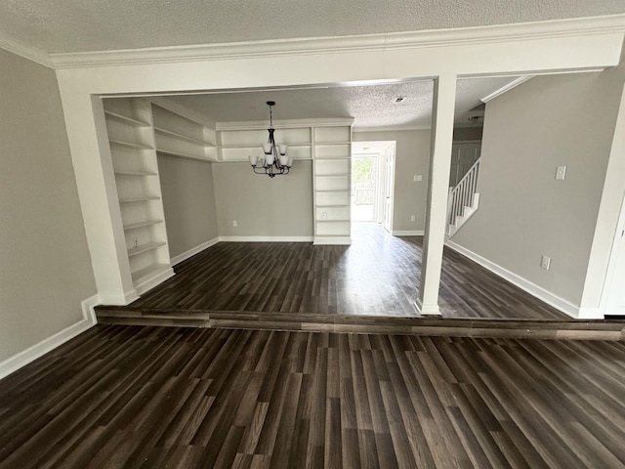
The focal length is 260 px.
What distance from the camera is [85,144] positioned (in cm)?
253

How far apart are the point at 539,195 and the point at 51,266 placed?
5.05 meters

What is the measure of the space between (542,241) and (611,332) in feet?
3.22

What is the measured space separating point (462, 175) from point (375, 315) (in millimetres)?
5062

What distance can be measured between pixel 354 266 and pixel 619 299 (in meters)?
2.73

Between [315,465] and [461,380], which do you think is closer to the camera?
[315,465]

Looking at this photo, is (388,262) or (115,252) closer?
(115,252)

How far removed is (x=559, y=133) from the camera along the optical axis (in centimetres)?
265

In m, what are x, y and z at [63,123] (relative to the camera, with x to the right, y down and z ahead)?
(-2.41, -1.07, 2.48)

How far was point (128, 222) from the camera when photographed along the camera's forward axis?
329cm

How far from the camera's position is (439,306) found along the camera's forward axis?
8.82ft

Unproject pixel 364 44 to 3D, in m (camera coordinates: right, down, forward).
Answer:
(0.43, -1.57, 2.11)

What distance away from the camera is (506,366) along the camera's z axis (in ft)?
6.77

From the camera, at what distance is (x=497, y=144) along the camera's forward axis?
359 cm

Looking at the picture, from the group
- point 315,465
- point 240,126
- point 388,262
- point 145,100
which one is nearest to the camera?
point 315,465

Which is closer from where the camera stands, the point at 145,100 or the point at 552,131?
the point at 552,131

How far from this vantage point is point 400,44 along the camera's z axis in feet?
6.91

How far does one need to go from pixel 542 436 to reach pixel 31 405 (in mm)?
3297

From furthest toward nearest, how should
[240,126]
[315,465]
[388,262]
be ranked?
[240,126], [388,262], [315,465]

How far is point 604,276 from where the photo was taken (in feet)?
7.72

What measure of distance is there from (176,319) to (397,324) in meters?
2.29

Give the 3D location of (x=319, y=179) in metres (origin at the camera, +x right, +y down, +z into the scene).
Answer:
(0.15, -1.14, 5.27)

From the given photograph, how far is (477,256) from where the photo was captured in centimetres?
405
